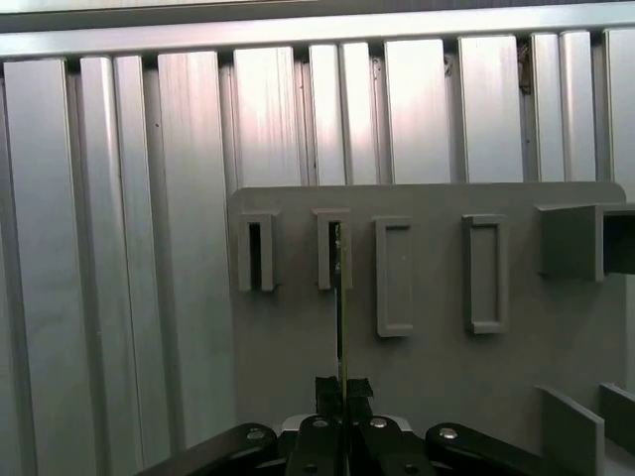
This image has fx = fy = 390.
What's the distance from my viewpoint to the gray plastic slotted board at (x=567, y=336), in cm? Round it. Close to 20 cm.
